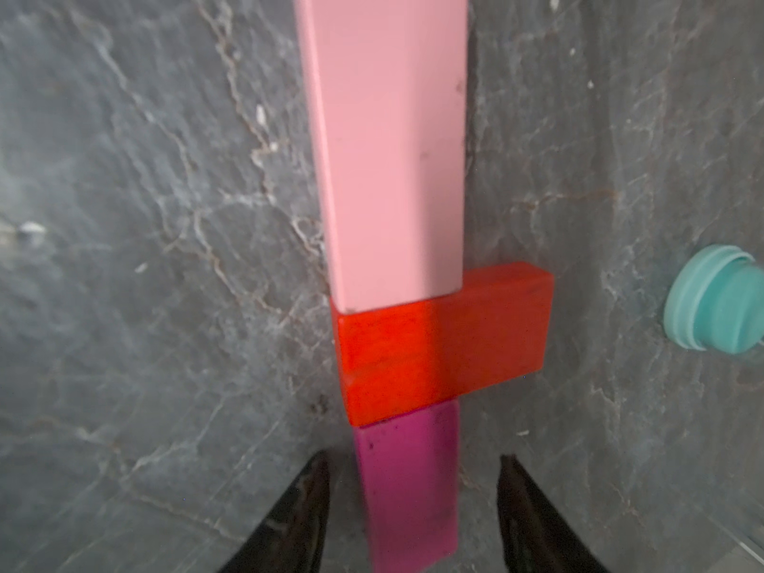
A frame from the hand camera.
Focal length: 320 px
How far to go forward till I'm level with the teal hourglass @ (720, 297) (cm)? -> 4.6 cm.
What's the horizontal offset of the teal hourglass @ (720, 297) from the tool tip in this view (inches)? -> Right: 4.5 in.
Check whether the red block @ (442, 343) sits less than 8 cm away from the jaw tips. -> Yes.
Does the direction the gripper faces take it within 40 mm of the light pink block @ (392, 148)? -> No.
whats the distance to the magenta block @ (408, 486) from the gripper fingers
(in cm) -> 0.6 cm.
